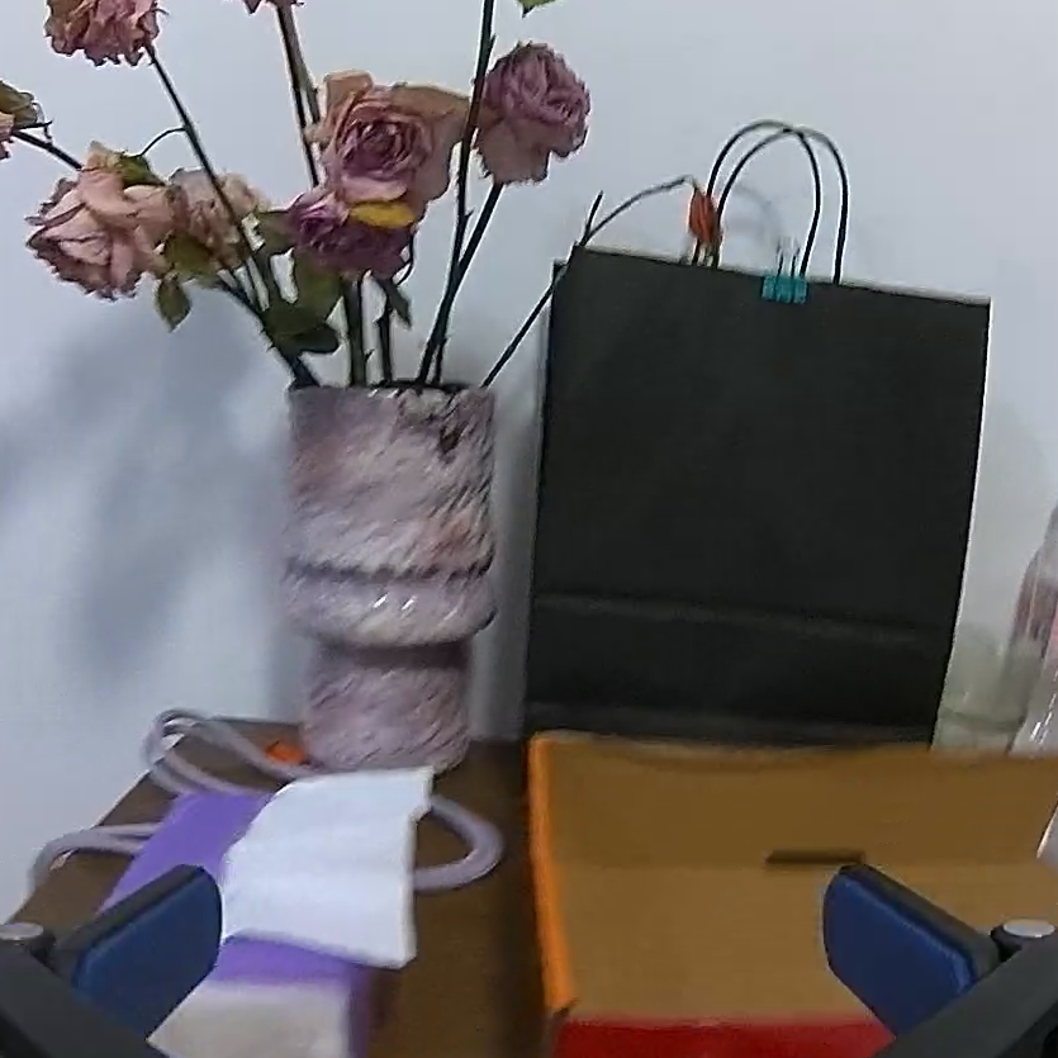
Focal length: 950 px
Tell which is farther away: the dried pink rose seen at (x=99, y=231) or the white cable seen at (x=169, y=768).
The white cable
